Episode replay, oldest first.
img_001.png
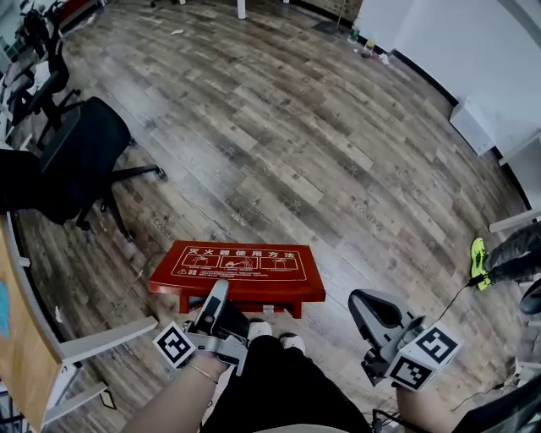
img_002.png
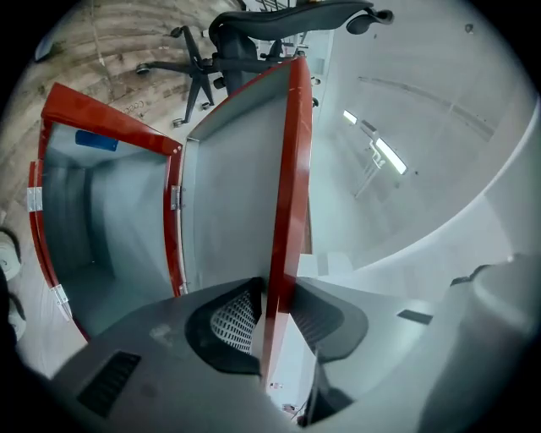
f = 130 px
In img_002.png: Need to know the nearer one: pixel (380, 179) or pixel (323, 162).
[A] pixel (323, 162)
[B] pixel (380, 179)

B

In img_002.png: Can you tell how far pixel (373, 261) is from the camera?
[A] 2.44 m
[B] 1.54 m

B

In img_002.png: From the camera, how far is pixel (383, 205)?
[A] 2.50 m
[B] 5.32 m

A

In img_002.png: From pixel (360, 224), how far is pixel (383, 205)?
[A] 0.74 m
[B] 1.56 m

A

